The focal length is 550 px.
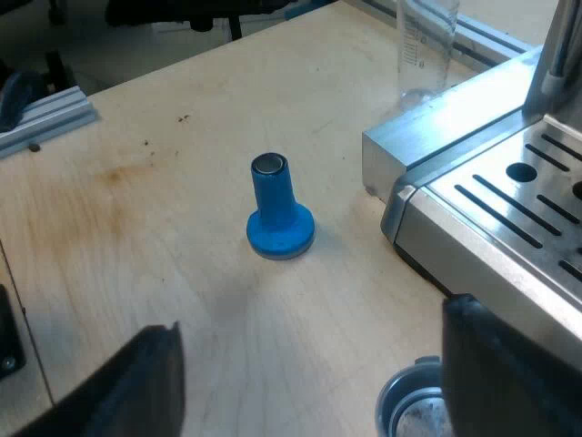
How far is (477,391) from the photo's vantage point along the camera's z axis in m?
0.101

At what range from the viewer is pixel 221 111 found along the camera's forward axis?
1.774 ft

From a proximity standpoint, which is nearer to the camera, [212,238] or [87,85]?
[212,238]

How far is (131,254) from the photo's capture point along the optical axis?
420 millimetres

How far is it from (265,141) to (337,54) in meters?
0.159

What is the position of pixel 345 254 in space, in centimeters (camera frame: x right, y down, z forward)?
(3.3, 1.9, 40.0)

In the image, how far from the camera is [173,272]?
15.89 inches

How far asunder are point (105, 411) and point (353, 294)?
30.4 centimetres

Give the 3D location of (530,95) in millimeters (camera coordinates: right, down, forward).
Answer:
(165, -95, 399)

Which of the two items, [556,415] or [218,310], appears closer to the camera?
[556,415]

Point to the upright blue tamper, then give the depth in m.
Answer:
(278, 214), 0.385 m

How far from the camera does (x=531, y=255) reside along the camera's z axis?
1.021 ft

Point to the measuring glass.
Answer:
[425,45]

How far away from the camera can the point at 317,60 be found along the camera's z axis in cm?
58.9

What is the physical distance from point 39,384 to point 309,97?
0.343m

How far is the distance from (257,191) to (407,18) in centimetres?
19.6

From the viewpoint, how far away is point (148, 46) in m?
1.998

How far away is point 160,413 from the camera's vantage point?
98 millimetres

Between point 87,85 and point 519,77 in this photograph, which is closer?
point 519,77
